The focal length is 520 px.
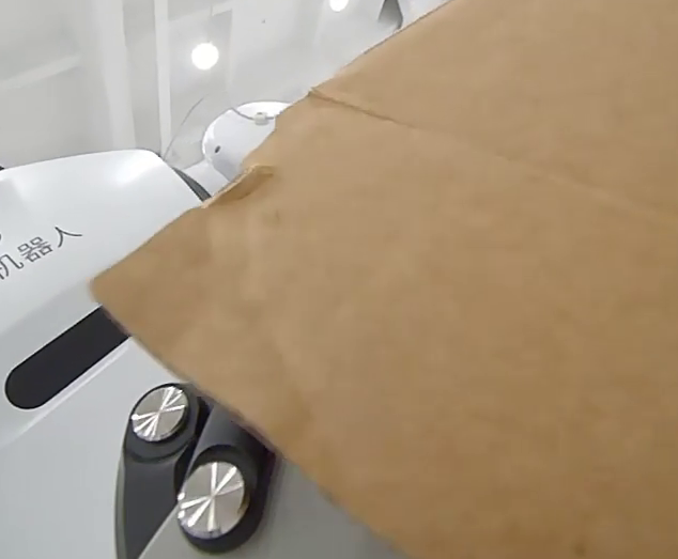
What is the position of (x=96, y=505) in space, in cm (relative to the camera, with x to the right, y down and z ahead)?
(-11.9, 10.8, 30.0)

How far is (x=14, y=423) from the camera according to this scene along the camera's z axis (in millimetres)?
287

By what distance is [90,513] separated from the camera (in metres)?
0.298

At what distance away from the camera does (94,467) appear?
0.988ft

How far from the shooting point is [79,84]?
3.294 m

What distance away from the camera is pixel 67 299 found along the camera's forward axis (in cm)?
30.2

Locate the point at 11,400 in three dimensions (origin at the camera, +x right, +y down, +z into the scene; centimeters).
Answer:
(-15.8, 5.5, 28.7)

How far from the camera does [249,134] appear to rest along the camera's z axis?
0.460 meters

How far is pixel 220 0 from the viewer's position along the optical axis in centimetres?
338.4

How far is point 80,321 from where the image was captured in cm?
30.4

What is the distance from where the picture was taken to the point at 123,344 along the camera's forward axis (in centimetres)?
31.6
